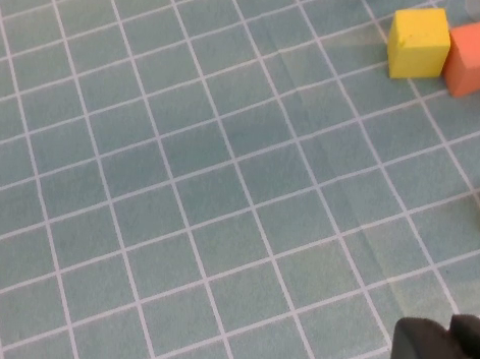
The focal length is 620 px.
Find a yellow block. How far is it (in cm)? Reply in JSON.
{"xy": [420, 39], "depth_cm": 44.3}
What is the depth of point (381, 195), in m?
0.44
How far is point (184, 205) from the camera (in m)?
0.46
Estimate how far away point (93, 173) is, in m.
0.48
